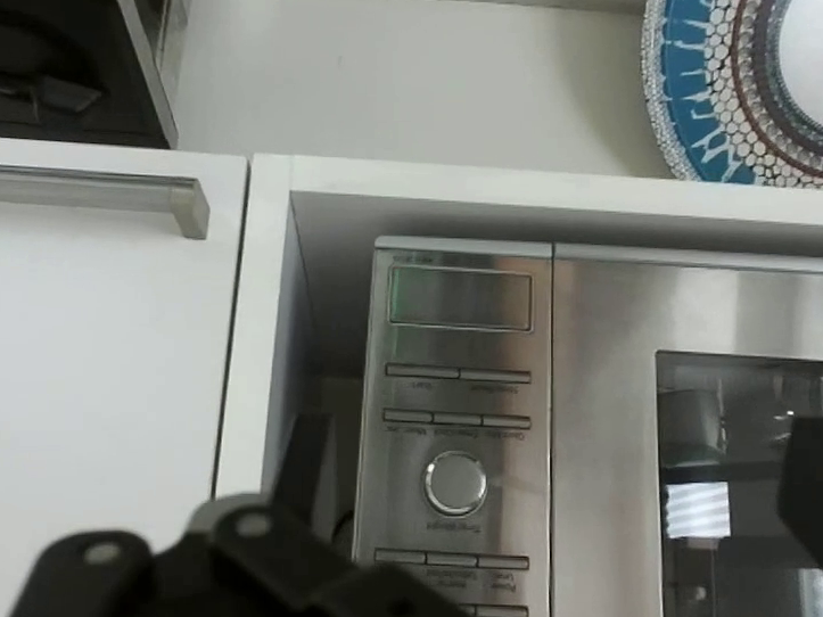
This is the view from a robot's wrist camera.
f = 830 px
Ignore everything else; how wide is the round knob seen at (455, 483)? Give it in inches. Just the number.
1.1
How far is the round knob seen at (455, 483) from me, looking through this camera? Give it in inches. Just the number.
14.5
